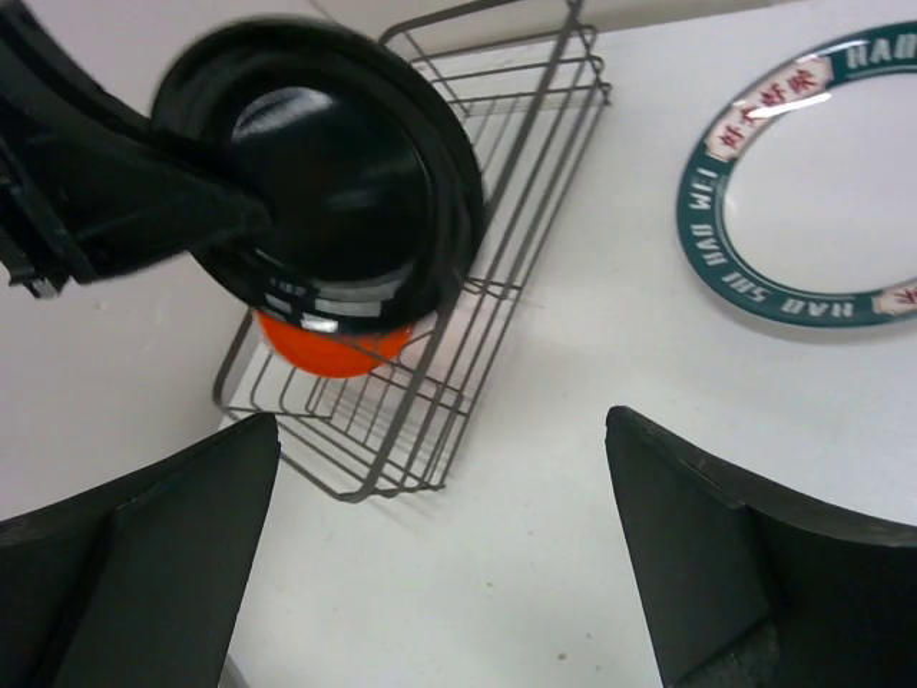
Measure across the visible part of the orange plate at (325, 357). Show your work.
Real size ≈ 11.3 cm
Edges: (271, 343), (395, 354)
Apparent size = √((395 − 271)² + (354 − 343)²) = 124 px
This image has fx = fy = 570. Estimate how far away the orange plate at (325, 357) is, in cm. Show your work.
Distance = focal length × real size ÷ apparent size = 570 × 11.3 ÷ 124 = 51.9 cm
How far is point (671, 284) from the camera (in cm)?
39.6
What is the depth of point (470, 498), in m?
0.44
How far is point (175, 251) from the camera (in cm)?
26.1
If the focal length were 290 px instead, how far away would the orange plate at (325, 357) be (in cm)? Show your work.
Distance = focal length × real size ÷ apparent size = 290 × 11.3 ÷ 124 = 26.4 cm
